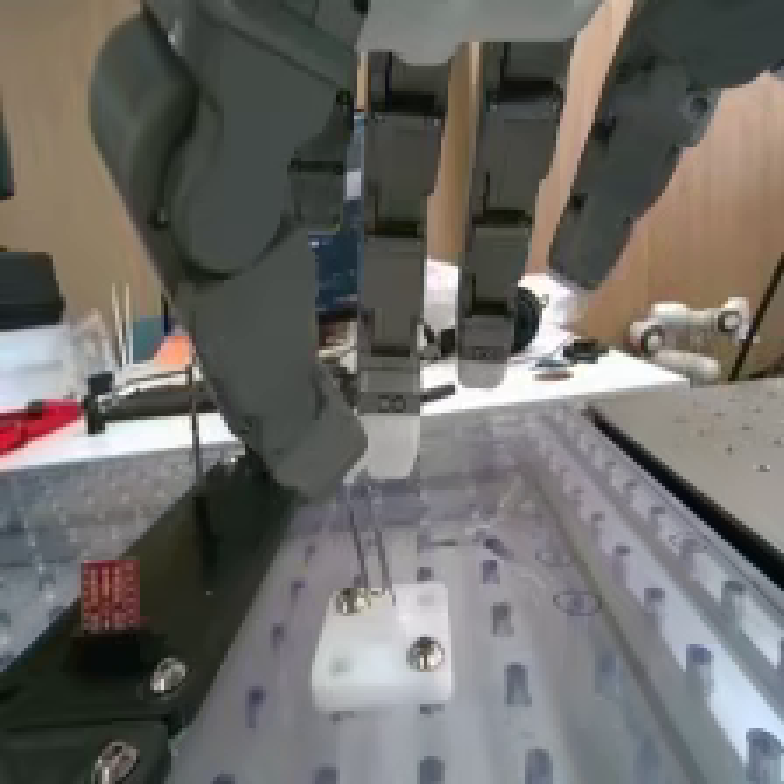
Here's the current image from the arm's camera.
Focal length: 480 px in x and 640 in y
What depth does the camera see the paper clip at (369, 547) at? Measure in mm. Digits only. 208
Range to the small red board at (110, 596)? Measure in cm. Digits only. 15.4
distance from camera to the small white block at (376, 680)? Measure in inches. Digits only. 5.1
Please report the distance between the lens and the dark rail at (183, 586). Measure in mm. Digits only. 183
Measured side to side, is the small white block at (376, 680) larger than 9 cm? No.
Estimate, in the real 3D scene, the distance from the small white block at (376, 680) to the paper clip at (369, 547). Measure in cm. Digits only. 7.8
